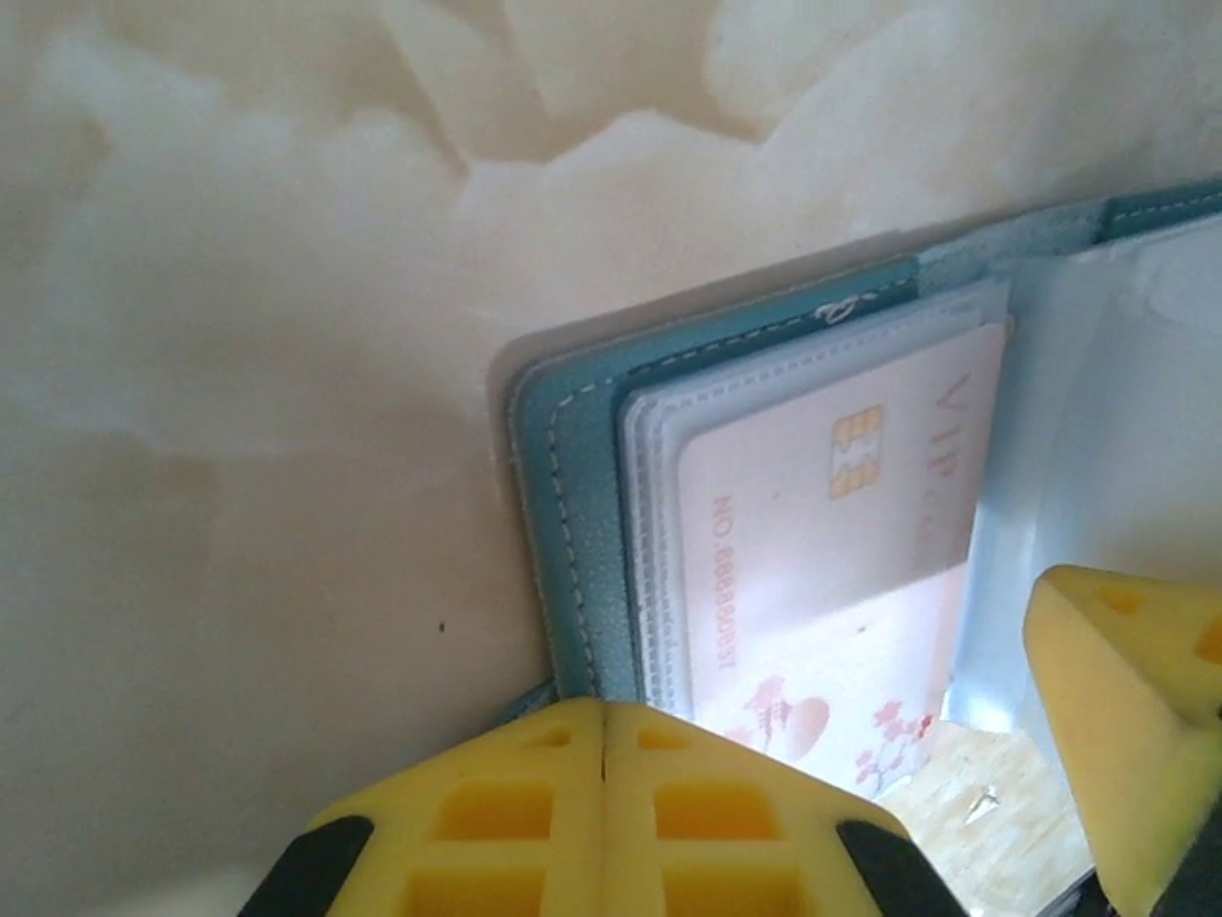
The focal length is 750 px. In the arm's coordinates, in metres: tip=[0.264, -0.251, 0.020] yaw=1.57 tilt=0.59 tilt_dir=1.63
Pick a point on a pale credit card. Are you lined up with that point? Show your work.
Pale credit card: pixel (829, 505)
Spot straight below the gripper: (575, 707)
Offset right in the picture ≈ 0.034 m
Offset up in the picture ≈ 0.024 m
Picture right, in the arm's axes = (cos(yaw), sin(yaw)) = (cos(1.57), sin(1.57)) = (0.001, 1.000)
Picture up, in the arm's axes = (-sin(yaw), cos(yaw)) = (-1.000, 0.001)
Move = offset right × picture right + offset up × picture up = 0.034 × (0.001, 1.000) + 0.024 × (-1.000, 0.001) = (-0.024, 0.034) m
Goal = tip + move = (0.264, -0.251) + (-0.024, 0.034) = (0.240, -0.217) m
Length of the move = √((-0.024)² + 0.034²) = 0.042 m
Lined up (within 0.02 m)? 0.042 ≥ 0.02, so no
